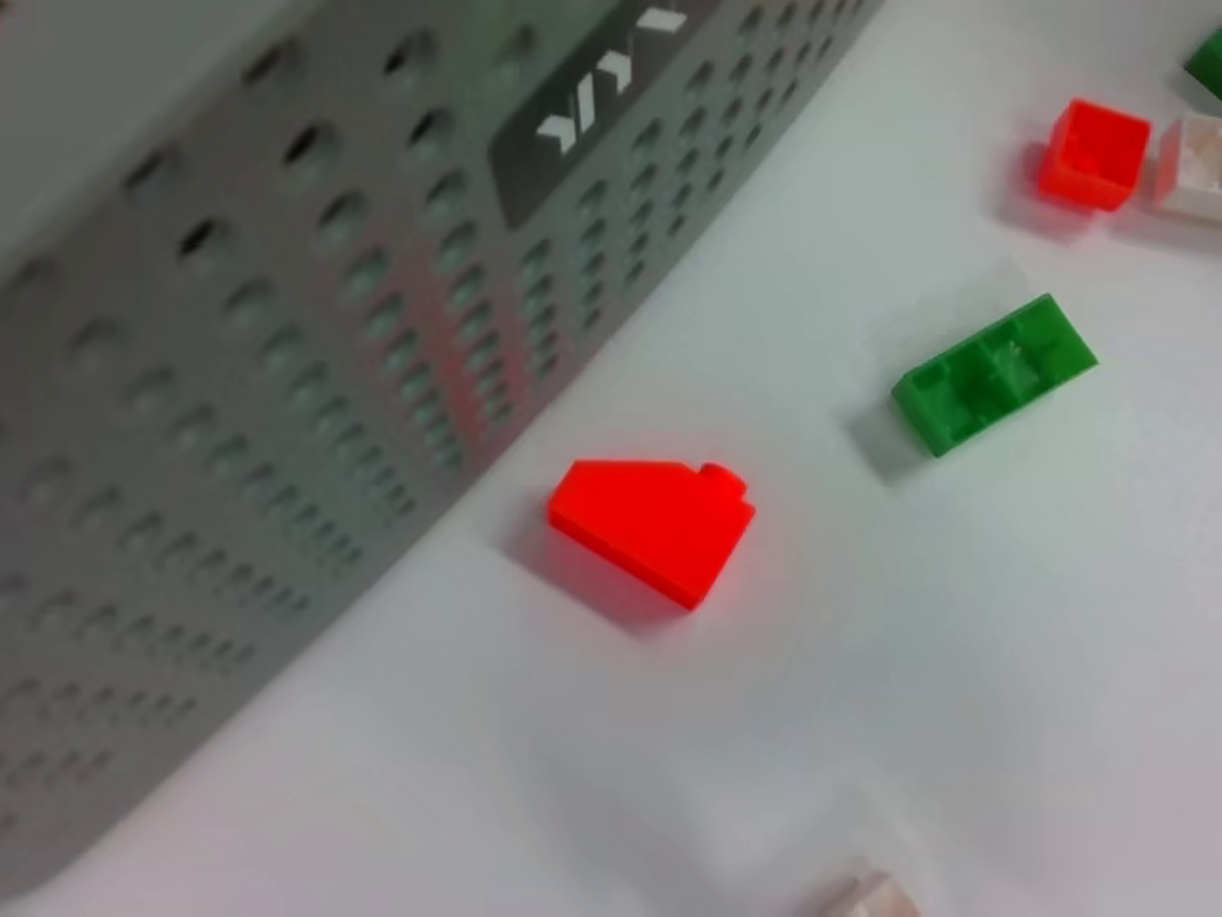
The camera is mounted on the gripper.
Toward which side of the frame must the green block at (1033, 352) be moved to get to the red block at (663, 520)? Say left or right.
left
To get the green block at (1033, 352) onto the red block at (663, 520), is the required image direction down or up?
down
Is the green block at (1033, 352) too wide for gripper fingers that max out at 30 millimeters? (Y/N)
N
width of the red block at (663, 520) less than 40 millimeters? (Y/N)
Y
